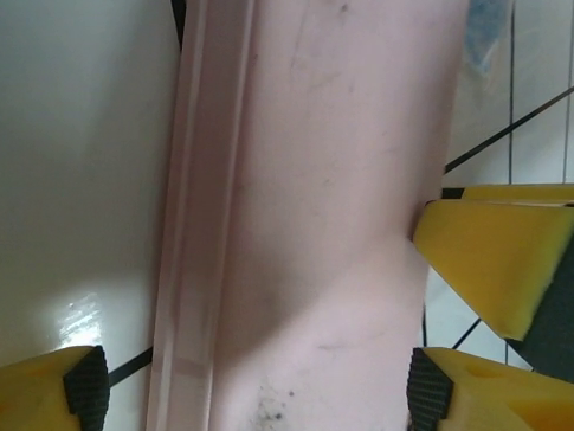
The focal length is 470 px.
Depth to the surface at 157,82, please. Its depth is about 10.4 centimetres.
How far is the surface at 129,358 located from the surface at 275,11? ~8.5 centimetres
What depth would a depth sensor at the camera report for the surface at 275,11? Looks like 9.1 centimetres.
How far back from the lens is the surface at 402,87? 12.3 centimetres, roughly.
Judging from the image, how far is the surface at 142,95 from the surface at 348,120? Looks like 4.8 centimetres.
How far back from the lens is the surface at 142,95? About 10.2 centimetres.
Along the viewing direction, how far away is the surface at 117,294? Around 10.6 centimetres.
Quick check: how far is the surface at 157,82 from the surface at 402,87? Roughly 6.2 centimetres.
